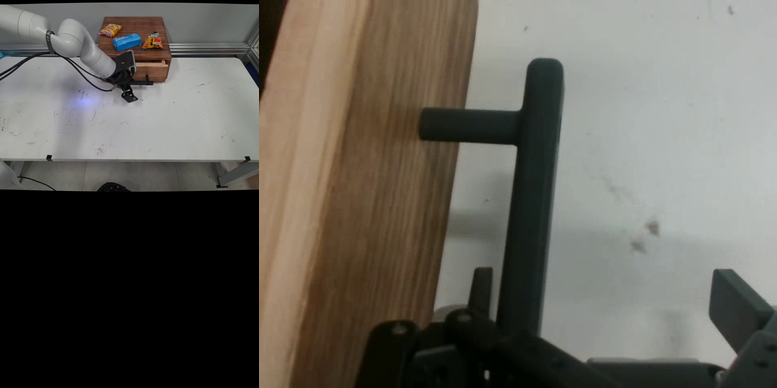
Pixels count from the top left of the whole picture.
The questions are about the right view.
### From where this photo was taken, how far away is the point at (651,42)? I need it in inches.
About 10.5 inches.

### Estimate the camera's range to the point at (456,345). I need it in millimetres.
About 124 millimetres.

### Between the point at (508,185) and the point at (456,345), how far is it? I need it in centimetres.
About 14.2 centimetres.

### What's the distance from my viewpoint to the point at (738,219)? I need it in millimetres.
About 235 millimetres.

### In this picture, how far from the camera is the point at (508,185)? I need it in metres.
About 0.259 metres.

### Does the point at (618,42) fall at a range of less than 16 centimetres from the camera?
No.

